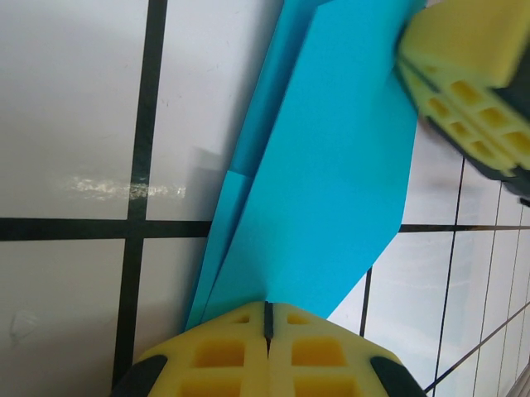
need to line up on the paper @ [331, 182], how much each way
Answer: 2 cm right, then 3 cm up
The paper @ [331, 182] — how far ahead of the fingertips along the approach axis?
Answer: 3 cm
